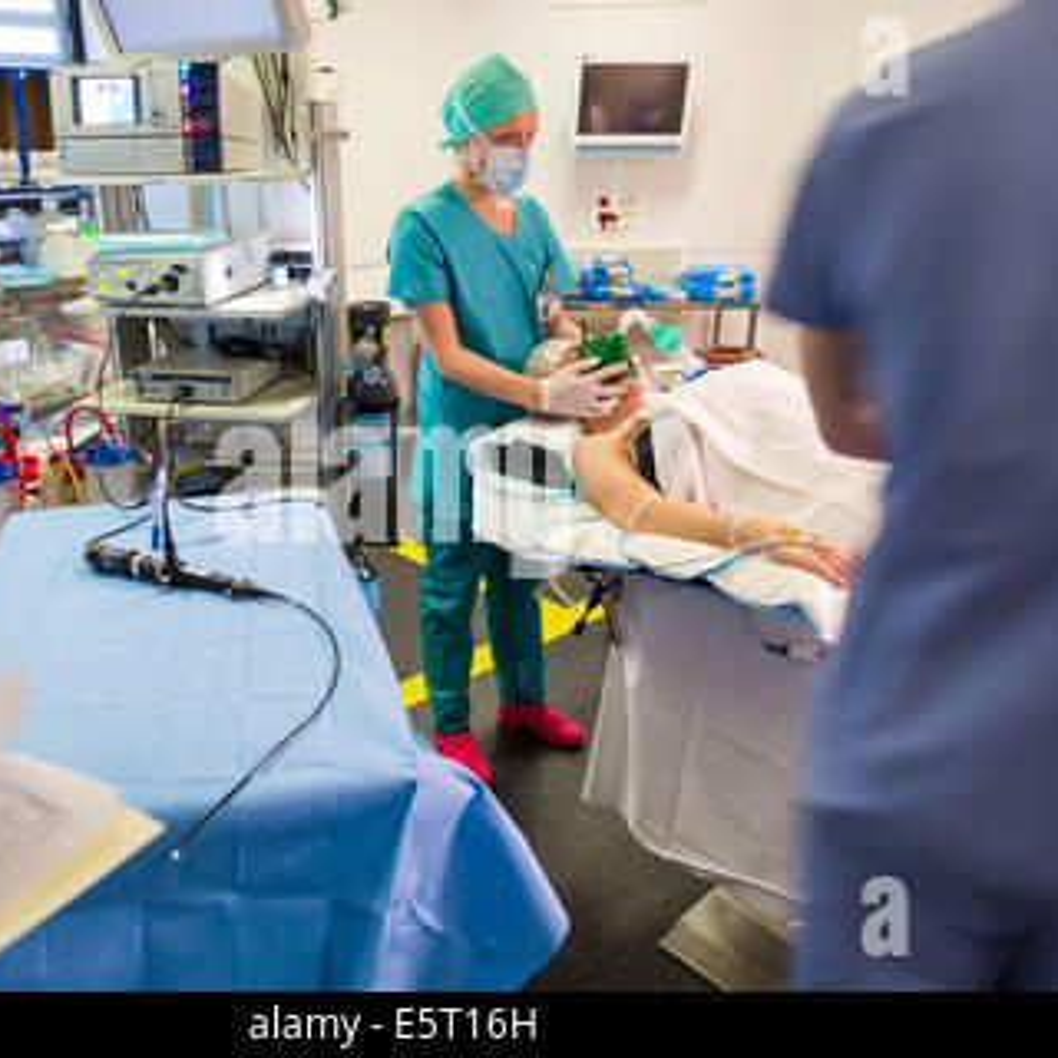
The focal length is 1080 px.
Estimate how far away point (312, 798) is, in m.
1.532
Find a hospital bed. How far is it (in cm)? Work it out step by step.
Location: (702, 639)
Endpoints: (669, 395), (742, 983)
Size in pixels = sqrt((742 - 669)**2 + (983 - 395)**2) = 593 px
Physical size ~ 111.7 cm
Depth = focal length * physical size / size in pixels = 1080 * 111.7 / 593 = 203.4 cm
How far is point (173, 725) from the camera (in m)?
1.641
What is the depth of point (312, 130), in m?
3.120
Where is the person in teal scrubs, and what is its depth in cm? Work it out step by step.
Location: (481, 388)
Endpoints: (481, 778), (487, 57)
Size in pixels = sqrt((487 - 481)**2 + (778 - 57)**2) = 721 px
Physical size ~ 171.9 cm
Depth = focal length * physical size / size in pixels = 1080 * 171.9 / 721 = 257.5 cm
